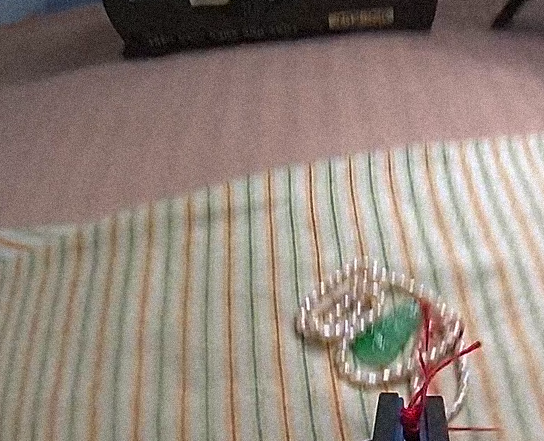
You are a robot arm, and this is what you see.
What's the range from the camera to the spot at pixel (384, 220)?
20.5 cm
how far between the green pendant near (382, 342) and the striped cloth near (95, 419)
11.4 cm
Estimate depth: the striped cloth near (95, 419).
16.1 cm
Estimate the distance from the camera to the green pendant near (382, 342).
16.8 cm
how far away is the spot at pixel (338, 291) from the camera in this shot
18.5 cm
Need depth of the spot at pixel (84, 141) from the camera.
27.6 cm
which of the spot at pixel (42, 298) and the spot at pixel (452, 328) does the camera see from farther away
the spot at pixel (42, 298)
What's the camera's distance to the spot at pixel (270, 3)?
30.8 cm
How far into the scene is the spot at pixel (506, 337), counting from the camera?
16.2 cm
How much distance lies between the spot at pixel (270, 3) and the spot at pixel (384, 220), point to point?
19.0 cm
